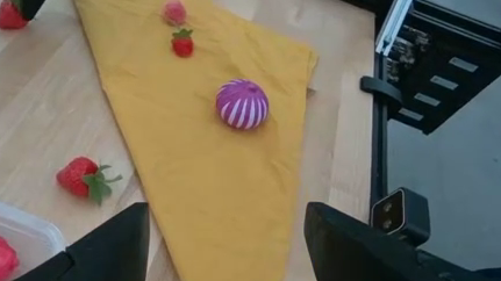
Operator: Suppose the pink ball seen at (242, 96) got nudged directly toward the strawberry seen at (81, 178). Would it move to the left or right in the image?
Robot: left
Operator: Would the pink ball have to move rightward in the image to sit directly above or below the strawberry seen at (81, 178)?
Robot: no
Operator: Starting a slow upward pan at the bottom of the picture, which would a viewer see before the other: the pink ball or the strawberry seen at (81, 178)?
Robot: the strawberry
